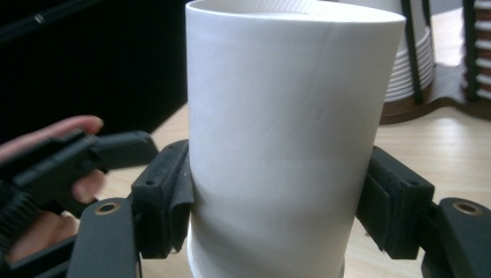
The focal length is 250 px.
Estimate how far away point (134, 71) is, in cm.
128.4
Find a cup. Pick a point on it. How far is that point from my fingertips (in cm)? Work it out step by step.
Where the fingertips would meet: at (265, 153), depth ≈ 11.2 cm
Cup: at (284, 144), depth ≈ 5.6 cm
Forward = object depth - fingertip depth = 5.6 - 11.2 = -5.6 cm
Right of the fingertips ≈ 0.0 cm
Down from the fingertips ≈ -0.5 cm
Straight-line distance = √(forward² + right² + down²) = √((-5.6)² + 0.0² + (-0.5)²) = 5.6 cm
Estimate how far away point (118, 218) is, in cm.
5.9
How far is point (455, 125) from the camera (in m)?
0.209
